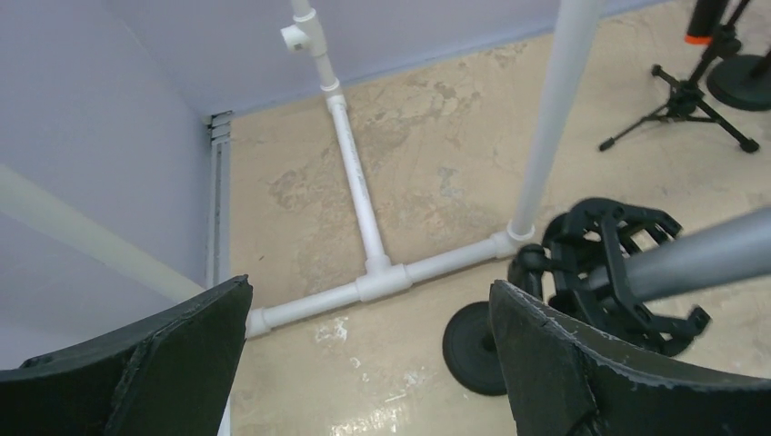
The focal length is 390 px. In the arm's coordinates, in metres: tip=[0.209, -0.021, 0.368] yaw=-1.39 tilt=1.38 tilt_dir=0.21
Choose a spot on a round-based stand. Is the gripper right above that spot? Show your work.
Round-based stand: at (469, 351)
Going straight down, the gripper lands at: (435, 397)
Gap right in the image ≈ 0.044 m
Gap up in the image ≈ 0.047 m
Image right, in the arm's axes = (cos(yaw), sin(yaw)) = (cos(-1.39), sin(-1.39)) = (0.180, -0.984)
Image up, in the arm's axes = (-sin(yaw), cos(yaw)) = (0.984, 0.180)
Move = gap right × image right + gap up × image up = 0.044 × (0.180, -0.984) + 0.047 × (0.984, 0.180) = (0.054, -0.035) m
Target = tip + move = (0.209, -0.021) + (0.054, -0.035) = (0.263, -0.056) m
Distance to move = √(0.054² + (-0.035)²) = 0.064 m
Lined up (within 0.02 m)? 0.064 ≥ 0.02, so no
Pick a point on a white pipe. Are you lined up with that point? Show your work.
White pipe: at (582, 20)
Going straight down, the gripper lands at: (435, 397)
Gap right in the image ≈ 0.126 m
Gap up in the image ≈ 0.175 m
Image right, in the arm's axes = (cos(yaw), sin(yaw)) = (cos(-1.39), sin(-1.39)) = (0.180, -0.984)
Image up, in the arm's axes = (-sin(yaw), cos(yaw)) = (0.984, 0.180)
Move = gap right × image right + gap up × image up = 0.126 × (0.180, -0.984) + 0.175 × (0.984, 0.180) = (0.195, -0.092) m
Target = tip + move = (0.209, -0.021) + (0.195, -0.092) = (0.404, -0.113) m
Distance to move = √(0.195² + (-0.092)²) = 0.216 m
Lined up (within 0.02 m)? 0.216 ≥ 0.02, so no
